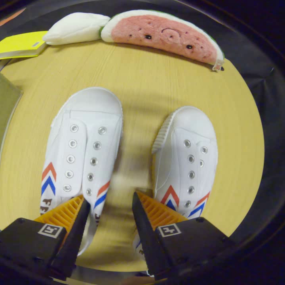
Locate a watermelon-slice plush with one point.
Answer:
(163, 36)

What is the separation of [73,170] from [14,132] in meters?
0.157

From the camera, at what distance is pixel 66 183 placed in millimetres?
114

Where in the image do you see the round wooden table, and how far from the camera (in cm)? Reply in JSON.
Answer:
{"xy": [139, 87], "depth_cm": 20.0}

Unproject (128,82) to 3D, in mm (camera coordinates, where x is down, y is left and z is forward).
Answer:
(-121, 19, 199)

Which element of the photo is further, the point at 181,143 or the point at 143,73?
the point at 143,73

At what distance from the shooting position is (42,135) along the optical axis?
14.7 cm

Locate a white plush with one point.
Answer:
(77, 27)

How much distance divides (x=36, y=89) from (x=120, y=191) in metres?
0.265

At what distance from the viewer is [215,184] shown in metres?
0.180

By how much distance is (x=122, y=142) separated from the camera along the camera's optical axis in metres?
0.168

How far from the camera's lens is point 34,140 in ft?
0.465

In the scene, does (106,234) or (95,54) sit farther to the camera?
(95,54)

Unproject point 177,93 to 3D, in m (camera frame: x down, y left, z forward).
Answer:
(-0.101, -0.069, 0.212)

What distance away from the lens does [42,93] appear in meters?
0.164

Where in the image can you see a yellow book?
(19,45)

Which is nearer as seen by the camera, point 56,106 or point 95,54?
point 56,106

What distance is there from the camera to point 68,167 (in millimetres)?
117

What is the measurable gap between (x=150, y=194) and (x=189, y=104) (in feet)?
0.594

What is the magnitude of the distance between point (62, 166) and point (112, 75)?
0.640 ft

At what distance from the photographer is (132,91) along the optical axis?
194 millimetres
